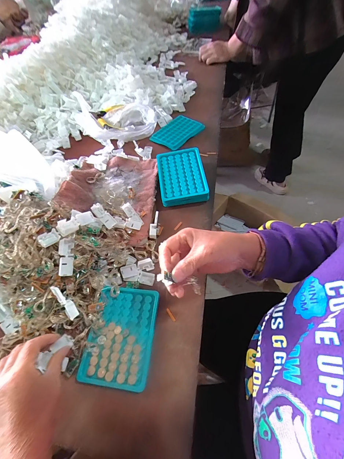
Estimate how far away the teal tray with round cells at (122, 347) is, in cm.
31.5
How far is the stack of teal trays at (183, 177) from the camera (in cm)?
46.3
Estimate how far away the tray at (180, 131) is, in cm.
57.6
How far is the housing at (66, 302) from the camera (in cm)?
30.4
